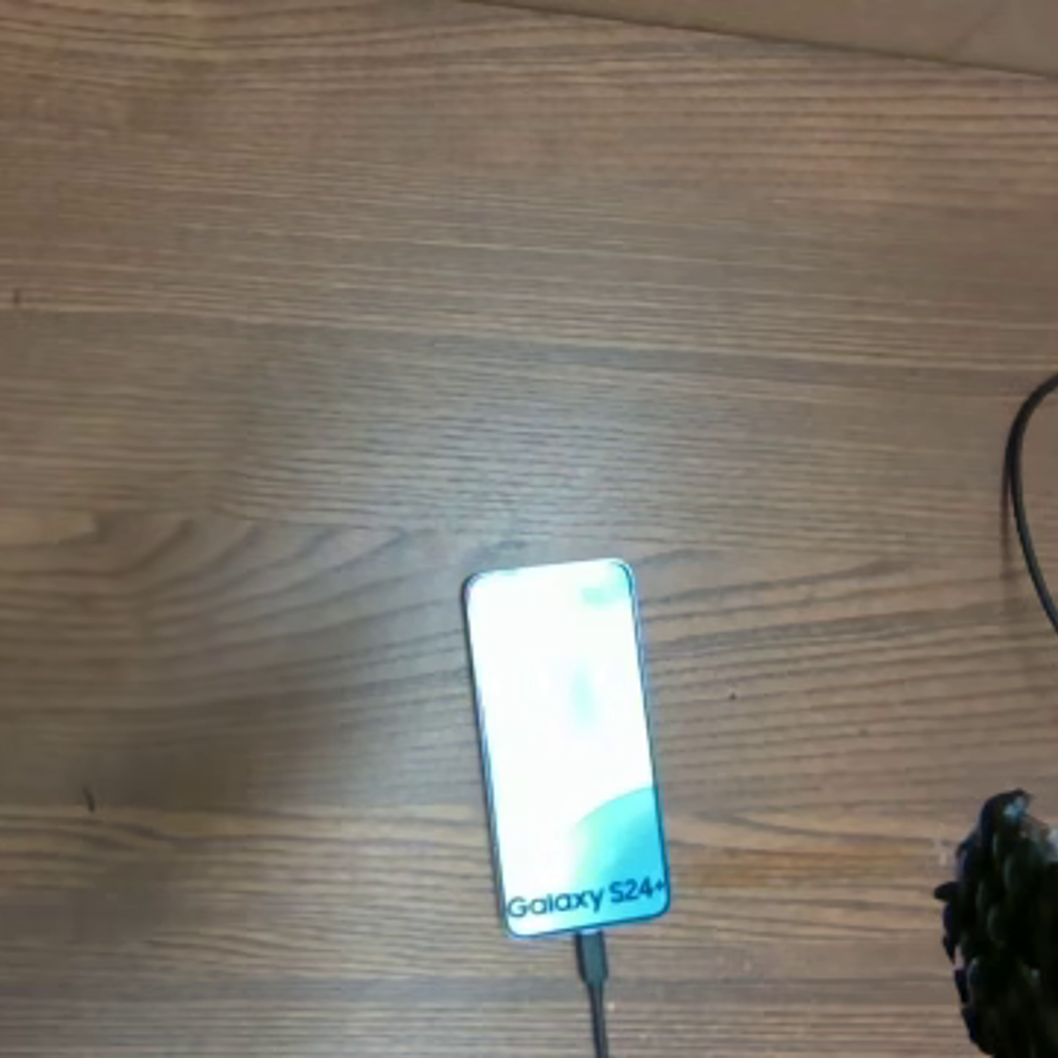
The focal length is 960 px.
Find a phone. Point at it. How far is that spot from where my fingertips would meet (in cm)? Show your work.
Where the fingertips would meet: at (428, 869), depth ≈ 9.5 cm
Phone: at (556, 630), depth ≈ 42.1 cm
Forward = object depth - fingertip depth = 42.1 - 9.5 = 32.6 cm
Right of the fingertips ≈ 5.3 cm
Down from the fingertips ≈ 1.0 cm
Straight-line distance = sqrt(forward^2 + right^2 + down^2) = sqrt(32.6^2 + 5.3^2 + 1.0^2) = 33.0 cm
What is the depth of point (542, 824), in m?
0.414
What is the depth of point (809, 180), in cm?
46.7
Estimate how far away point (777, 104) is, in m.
0.469
